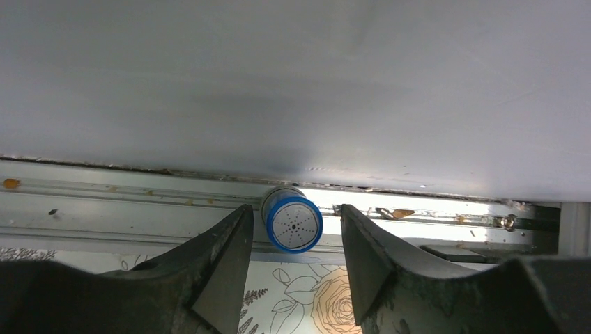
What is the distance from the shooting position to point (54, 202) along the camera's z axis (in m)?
0.185

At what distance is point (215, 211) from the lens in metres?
0.198

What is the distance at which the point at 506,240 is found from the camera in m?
0.229

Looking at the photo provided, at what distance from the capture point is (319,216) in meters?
0.146

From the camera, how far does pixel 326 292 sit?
0.160 metres

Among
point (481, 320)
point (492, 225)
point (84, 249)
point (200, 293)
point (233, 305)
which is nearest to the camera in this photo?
point (481, 320)

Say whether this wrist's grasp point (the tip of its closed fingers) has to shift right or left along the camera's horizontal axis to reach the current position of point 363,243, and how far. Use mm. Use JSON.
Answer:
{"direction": "right", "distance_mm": 21}

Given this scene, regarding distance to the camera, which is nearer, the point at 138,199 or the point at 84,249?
the point at 84,249

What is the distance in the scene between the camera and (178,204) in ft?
0.640

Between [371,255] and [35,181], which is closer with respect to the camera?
[371,255]

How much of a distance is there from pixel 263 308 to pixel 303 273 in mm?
27

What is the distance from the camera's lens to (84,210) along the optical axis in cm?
18.7

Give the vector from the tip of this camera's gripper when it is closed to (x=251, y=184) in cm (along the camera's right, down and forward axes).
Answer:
(-3.1, -0.9, 5.3)

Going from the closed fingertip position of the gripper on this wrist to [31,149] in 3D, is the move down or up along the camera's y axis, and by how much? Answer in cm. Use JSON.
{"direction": "up", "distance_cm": 3.0}

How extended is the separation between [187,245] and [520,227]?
251mm

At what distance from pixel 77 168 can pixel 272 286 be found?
0.469ft

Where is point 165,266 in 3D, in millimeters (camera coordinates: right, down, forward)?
(-31, 22, 70)

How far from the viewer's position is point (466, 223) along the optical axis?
227 mm

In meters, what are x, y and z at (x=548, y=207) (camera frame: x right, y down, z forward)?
(0.193, 0.029, 0.230)

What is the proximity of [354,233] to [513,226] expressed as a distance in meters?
0.195

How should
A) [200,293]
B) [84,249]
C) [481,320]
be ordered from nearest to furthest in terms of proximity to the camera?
[481,320] < [200,293] < [84,249]

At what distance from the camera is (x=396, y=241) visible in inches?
3.63

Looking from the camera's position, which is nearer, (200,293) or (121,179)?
(200,293)

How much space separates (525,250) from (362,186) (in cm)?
14.0

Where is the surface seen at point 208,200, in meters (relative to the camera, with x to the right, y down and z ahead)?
(-0.059, 0.019, 0.198)

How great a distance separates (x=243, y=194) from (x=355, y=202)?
3.10 inches

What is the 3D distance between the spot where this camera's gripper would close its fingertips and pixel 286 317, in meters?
0.059
